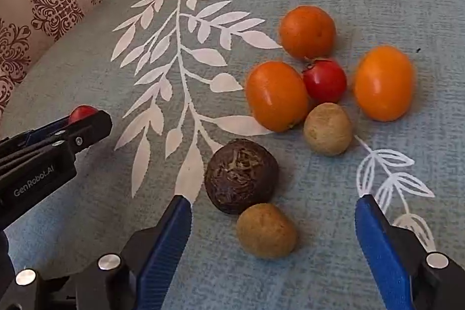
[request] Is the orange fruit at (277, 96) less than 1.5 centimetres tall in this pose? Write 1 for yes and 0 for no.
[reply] 0
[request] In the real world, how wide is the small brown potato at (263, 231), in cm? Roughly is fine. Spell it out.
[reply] Three centimetres
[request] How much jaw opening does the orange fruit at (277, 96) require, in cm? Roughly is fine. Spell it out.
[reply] Three centimetres
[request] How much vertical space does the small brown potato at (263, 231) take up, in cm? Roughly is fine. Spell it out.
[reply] Two centimetres
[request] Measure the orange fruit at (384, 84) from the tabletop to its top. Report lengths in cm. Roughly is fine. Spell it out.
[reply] Three centimetres
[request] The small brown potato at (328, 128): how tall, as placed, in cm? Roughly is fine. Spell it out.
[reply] Two centimetres
